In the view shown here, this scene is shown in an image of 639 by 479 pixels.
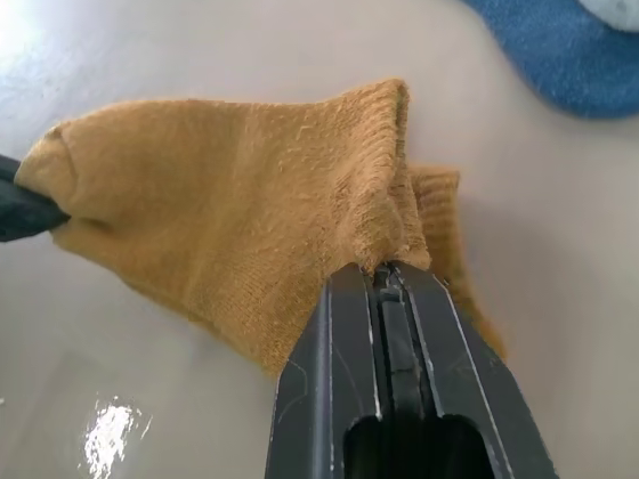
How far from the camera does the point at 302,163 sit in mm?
137

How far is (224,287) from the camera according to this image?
0.468 feet

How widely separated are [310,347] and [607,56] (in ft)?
0.51

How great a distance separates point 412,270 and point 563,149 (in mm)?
104

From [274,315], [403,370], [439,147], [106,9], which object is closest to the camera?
[403,370]

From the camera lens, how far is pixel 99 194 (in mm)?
150

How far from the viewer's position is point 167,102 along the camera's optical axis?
0.502 ft

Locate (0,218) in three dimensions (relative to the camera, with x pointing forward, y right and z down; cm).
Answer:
(15.7, -11.1, -0.7)

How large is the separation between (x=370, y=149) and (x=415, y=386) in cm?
6.8

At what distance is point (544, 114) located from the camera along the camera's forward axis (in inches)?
6.39

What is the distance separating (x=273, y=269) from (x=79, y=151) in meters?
0.08

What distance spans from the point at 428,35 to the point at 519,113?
0.195 ft

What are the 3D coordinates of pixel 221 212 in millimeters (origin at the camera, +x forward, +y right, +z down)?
(150, -32, -9)

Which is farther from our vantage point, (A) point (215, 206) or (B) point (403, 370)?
(A) point (215, 206)

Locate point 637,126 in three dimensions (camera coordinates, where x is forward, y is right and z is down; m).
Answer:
(0.150, 0.109, -0.039)

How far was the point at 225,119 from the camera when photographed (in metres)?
0.15

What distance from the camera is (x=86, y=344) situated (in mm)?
192

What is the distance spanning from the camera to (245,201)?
0.480 feet

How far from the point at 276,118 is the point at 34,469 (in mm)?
165

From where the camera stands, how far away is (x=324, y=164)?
0.430ft

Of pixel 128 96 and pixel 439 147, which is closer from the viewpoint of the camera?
pixel 439 147

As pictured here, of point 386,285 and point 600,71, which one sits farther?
point 600,71

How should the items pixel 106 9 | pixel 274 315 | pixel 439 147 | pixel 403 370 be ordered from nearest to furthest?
pixel 403 370 < pixel 274 315 < pixel 439 147 < pixel 106 9
